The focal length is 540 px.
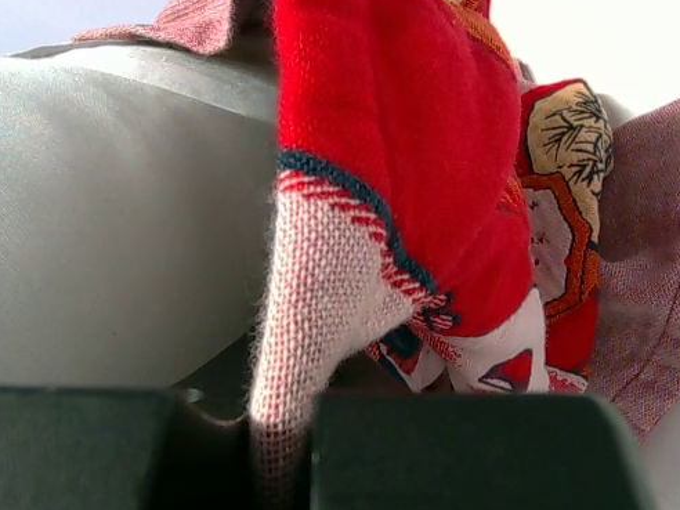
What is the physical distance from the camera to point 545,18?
38.3 centimetres

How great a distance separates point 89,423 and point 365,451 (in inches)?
0.65

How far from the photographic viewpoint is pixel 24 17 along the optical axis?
0.748 m

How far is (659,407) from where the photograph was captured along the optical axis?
242 mm

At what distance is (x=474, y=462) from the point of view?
32 mm

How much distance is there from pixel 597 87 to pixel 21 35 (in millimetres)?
775

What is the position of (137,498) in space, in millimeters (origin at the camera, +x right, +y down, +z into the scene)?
(-12, 14, 31)

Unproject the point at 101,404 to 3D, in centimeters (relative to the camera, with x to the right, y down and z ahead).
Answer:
(-1.5, 0.9, 3.3)

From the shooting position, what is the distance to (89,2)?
30.91 inches

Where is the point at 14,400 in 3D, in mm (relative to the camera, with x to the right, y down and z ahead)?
(-20, 9, 33)

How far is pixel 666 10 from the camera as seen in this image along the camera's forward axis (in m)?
0.311

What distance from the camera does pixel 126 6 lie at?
0.810 meters

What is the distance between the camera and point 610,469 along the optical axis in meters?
0.032

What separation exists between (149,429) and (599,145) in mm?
262

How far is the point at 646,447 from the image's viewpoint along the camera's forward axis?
29.4 centimetres

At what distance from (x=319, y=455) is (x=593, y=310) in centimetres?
24.3
